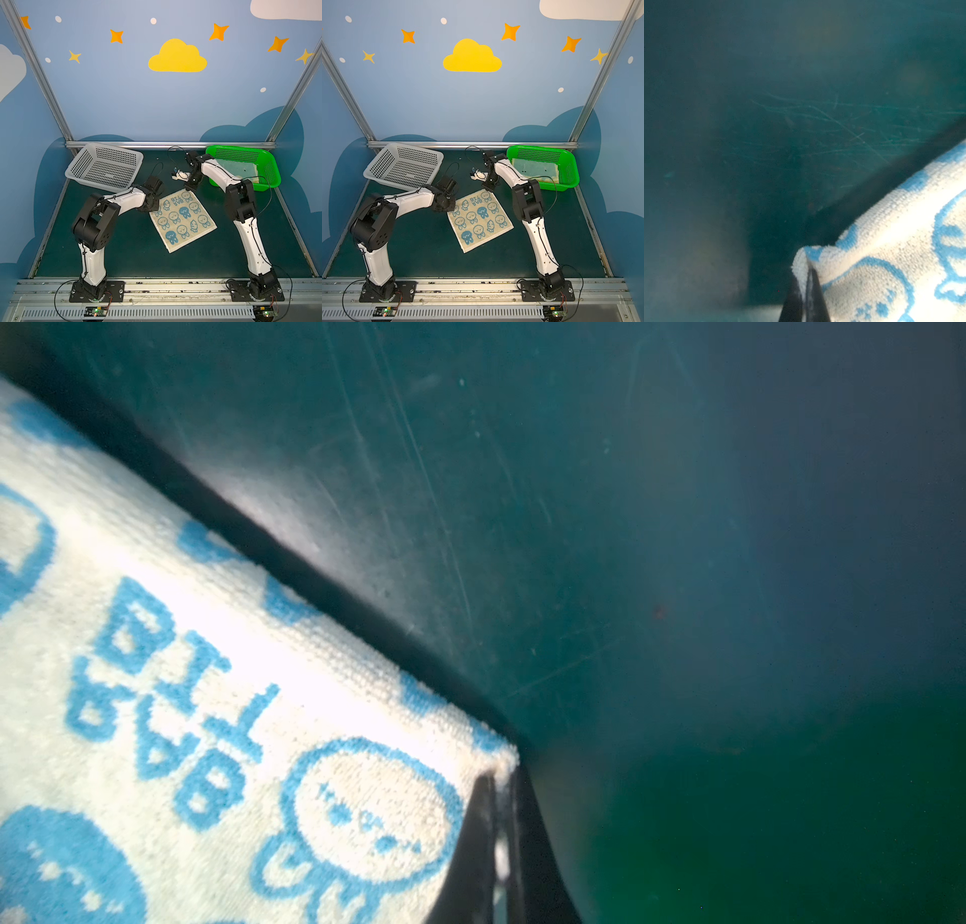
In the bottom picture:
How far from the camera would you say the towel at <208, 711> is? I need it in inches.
3.4 inches
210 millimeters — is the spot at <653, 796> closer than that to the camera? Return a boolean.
true
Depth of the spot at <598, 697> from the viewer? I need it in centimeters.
9.3 centimeters
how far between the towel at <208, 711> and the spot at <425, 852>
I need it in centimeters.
6.6 centimeters
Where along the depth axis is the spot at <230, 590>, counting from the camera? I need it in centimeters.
8.1 centimeters
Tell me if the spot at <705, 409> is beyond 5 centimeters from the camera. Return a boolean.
true
